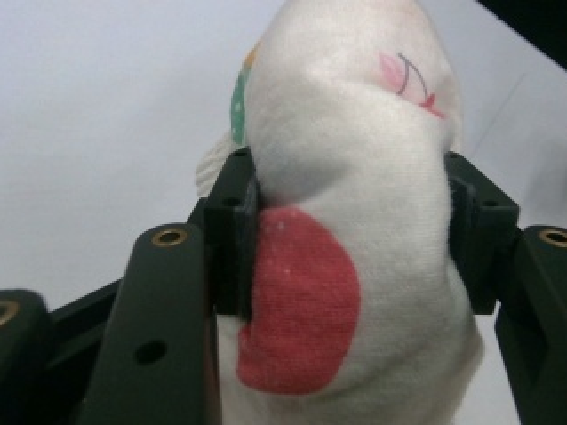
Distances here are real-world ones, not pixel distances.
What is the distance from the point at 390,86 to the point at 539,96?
31.5 centimetres

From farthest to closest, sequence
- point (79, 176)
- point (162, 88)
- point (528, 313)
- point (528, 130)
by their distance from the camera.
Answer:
point (528, 130)
point (162, 88)
point (79, 176)
point (528, 313)

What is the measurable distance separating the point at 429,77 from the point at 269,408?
0.287 ft

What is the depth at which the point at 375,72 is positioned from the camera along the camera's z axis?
0.086 meters

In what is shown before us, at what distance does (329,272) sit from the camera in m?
0.078

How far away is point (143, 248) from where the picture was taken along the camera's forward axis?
76mm

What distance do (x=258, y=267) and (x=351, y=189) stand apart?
0.026m

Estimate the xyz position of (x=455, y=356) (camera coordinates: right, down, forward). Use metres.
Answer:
(0.038, 0.031, 0.081)

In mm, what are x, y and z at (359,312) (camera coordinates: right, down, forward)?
(15, 20, 76)

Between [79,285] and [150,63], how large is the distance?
0.124 metres

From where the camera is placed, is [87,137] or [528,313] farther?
[87,137]

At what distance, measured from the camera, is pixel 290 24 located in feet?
0.309

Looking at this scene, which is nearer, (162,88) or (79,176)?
(79,176)

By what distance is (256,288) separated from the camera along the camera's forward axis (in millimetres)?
84

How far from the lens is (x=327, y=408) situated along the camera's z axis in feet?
0.264

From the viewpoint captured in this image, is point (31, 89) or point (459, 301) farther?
point (31, 89)

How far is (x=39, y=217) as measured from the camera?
16.0cm

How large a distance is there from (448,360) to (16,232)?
15.8 cm

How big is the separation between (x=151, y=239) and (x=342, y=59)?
56 millimetres

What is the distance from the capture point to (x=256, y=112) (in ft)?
0.312

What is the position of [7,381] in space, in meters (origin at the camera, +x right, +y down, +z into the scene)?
(-0.036, 0.022, 0.053)

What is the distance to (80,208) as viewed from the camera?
6.53 inches

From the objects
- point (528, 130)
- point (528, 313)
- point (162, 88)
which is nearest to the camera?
point (528, 313)
